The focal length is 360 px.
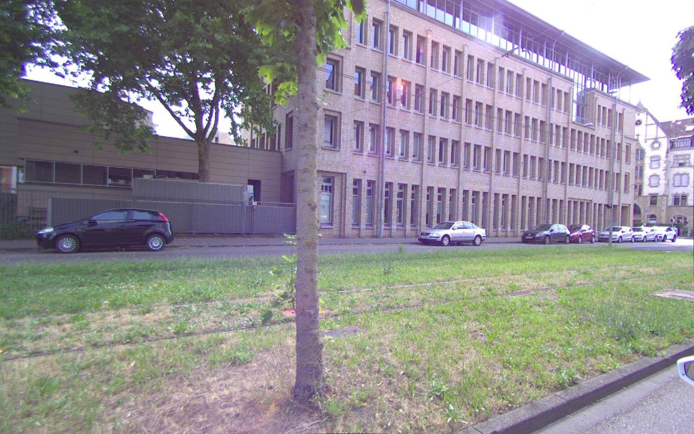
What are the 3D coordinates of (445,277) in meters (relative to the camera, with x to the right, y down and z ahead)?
(2.29, 1.32, 8.47)

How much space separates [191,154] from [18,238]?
8.75 metres

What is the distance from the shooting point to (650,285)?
7959 millimetres

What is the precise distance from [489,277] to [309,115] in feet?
24.1

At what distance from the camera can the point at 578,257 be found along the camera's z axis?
13.6 m

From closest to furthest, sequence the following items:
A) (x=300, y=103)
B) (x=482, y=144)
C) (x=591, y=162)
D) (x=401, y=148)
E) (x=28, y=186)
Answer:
(x=300, y=103)
(x=28, y=186)
(x=401, y=148)
(x=482, y=144)
(x=591, y=162)

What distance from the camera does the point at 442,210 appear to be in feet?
87.7

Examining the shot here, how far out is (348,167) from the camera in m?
22.0

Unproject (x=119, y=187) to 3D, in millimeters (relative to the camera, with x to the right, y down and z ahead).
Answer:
(-12018, -1594, 18591)

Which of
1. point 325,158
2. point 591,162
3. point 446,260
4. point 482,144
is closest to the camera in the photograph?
point 446,260

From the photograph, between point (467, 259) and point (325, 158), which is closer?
point (467, 259)

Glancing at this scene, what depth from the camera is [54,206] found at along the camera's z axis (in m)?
14.9

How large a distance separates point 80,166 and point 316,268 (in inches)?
628

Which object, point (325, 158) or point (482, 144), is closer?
point (325, 158)

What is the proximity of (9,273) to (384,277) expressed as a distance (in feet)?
23.8

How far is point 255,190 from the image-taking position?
2297 cm

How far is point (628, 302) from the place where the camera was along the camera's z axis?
626 centimetres

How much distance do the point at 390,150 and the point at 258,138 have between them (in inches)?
408

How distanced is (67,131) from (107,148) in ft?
5.79

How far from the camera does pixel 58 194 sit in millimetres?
14973

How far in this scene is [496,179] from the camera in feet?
97.7

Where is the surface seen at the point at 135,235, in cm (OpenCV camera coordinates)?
(-749, 53, 1247)

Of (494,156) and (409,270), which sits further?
(494,156)
